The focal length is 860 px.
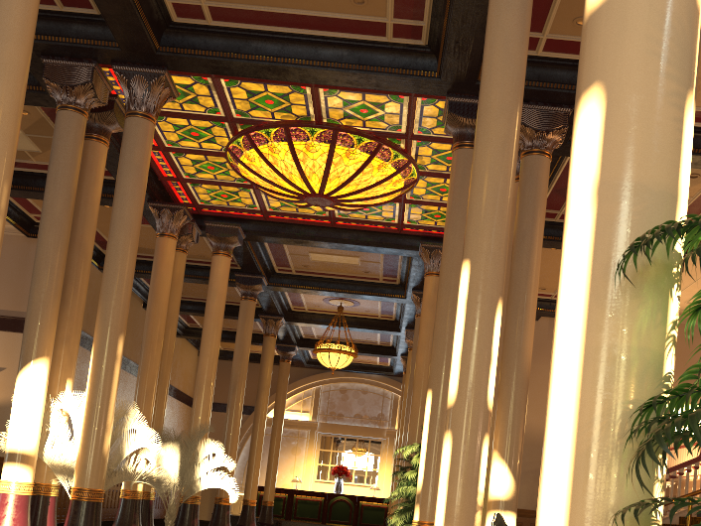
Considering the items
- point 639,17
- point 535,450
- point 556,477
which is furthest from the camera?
point 535,450

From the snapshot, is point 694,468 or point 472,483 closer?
point 472,483

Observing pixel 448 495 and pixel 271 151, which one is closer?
pixel 448 495

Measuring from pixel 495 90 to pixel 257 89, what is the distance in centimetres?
532

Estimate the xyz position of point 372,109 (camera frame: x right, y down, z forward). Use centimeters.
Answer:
(27, -196, 1189)

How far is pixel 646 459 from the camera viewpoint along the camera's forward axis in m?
2.27

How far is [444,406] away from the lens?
32.0 ft

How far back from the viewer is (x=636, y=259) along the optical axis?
241 cm

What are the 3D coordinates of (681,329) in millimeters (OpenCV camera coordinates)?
(7947, 1580, 20520)

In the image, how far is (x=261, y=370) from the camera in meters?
23.2

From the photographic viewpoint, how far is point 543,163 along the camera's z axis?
1053 cm

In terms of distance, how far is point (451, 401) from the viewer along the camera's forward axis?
6445 millimetres

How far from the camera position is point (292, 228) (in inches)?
658

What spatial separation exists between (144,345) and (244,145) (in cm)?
414

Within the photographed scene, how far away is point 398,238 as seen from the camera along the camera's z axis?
16595 mm

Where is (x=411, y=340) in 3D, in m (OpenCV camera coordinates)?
(1.66, 2.08, 23.19)

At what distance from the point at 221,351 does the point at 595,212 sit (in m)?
29.7

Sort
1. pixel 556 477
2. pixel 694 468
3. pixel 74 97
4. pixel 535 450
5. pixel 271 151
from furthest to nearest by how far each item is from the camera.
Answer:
pixel 535 450 → pixel 694 468 → pixel 271 151 → pixel 74 97 → pixel 556 477

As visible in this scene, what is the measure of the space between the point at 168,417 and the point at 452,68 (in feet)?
67.0

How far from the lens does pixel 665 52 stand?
2.58 m

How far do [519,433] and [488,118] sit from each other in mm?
4124

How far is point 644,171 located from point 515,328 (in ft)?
25.1

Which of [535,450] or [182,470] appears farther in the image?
[535,450]
